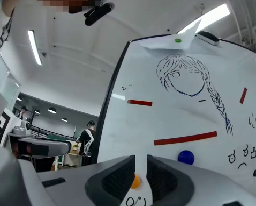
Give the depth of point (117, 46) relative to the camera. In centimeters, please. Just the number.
229.6
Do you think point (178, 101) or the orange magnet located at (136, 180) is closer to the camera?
orange magnet located at (136, 180)
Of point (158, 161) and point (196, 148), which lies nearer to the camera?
point (158, 161)
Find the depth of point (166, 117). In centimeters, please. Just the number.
14.9
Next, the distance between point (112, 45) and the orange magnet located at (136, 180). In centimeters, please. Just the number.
296.4
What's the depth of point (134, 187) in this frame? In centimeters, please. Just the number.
10.0
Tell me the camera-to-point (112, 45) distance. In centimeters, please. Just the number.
231.0
